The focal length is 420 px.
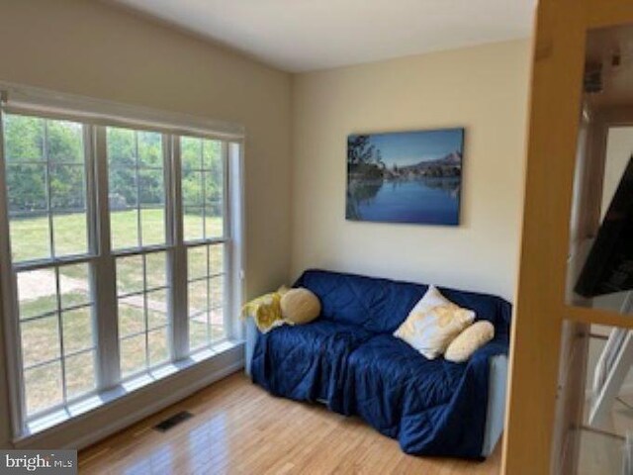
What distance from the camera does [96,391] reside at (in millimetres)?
2639

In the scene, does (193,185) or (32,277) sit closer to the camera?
(32,277)

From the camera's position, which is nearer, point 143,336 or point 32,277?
point 32,277

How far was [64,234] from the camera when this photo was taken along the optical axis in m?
2.41

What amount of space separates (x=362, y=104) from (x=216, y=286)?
1958 mm

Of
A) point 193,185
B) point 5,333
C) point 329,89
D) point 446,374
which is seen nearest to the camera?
point 5,333

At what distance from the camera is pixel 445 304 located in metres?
2.94

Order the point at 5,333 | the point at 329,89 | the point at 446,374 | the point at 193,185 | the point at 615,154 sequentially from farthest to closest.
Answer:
the point at 329,89
the point at 193,185
the point at 446,374
the point at 5,333
the point at 615,154

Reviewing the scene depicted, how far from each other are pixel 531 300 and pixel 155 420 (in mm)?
2897

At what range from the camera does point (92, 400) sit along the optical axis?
8.46 ft

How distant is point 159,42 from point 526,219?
2817 millimetres

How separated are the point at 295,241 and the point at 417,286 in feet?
4.28

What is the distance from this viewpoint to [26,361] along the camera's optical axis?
230 cm

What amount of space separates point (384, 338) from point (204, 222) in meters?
1.64

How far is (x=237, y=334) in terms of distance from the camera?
3.61 meters

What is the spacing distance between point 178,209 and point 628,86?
2.77 m

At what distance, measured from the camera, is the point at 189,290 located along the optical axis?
317 cm

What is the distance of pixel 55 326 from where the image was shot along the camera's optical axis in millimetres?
2410

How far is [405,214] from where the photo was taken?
3.37 m

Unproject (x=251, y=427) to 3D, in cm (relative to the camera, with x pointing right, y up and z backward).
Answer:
(-43, -126, -277)

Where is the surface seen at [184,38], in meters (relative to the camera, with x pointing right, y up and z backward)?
(-0.91, 1.37, -2.86)

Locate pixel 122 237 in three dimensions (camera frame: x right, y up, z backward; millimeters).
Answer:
(-1259, -3, -2695)

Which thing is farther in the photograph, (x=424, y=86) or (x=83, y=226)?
(x=424, y=86)
